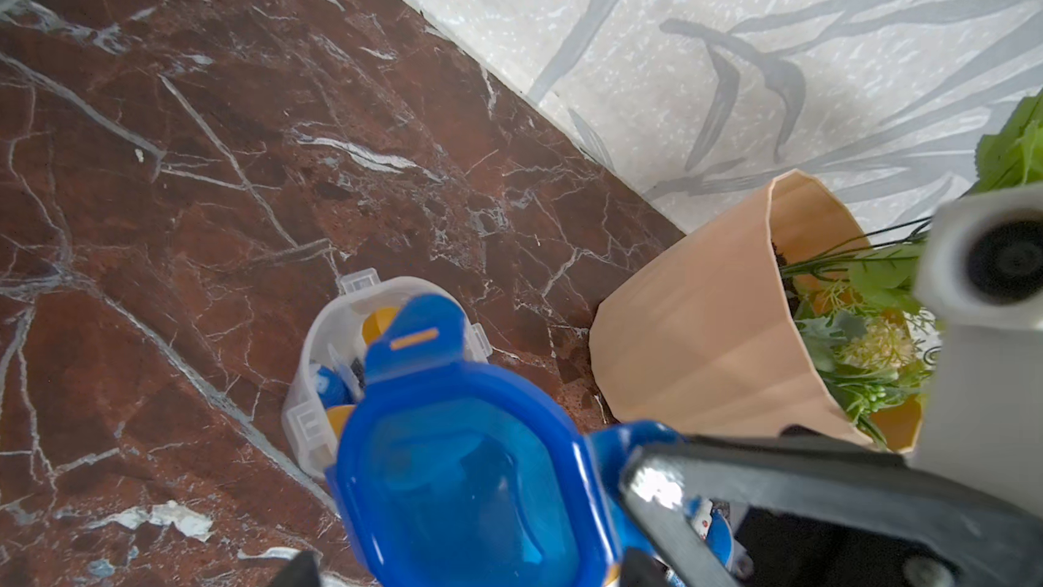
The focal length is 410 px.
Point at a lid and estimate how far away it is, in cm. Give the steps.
Location: (463, 476)
Edge pixels: (379, 580), (554, 403)
Apparent size = sqrt((554 - 379)^2 + (580 - 403)^2) = 249 px
True size: about 6.4 cm
Distance from the camera = focal length * true size / apparent size = 410 * 6.4 / 249 = 10.5 cm
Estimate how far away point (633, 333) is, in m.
0.352
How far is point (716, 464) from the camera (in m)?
0.096
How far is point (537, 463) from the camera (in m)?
0.105
